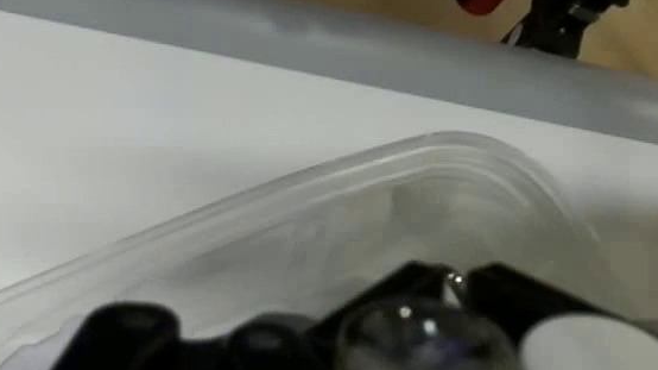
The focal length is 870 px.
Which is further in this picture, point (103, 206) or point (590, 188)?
point (590, 188)

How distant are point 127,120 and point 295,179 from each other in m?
0.055

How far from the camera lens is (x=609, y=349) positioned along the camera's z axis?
12.4 cm

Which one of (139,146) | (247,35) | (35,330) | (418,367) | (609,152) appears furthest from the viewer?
(609,152)

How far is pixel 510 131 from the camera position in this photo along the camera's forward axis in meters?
0.306

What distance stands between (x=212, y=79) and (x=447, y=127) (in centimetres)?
8.2

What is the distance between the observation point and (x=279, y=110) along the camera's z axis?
0.285 meters

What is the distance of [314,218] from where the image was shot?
274 millimetres

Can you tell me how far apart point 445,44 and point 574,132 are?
5.5 cm

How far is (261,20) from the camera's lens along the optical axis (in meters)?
0.297

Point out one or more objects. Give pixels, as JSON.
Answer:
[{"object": "clear plastic clamshell", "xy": [168, 240]}]

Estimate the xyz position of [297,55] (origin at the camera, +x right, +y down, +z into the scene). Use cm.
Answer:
(-1.1, -4.4, 29.6)

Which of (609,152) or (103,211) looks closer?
(103,211)

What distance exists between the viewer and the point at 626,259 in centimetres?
30.0

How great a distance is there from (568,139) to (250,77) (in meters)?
0.115

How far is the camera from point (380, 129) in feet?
0.959

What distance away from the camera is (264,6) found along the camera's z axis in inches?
11.78

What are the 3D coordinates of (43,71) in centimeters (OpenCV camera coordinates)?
(-8.9, -3.5, 26.7)
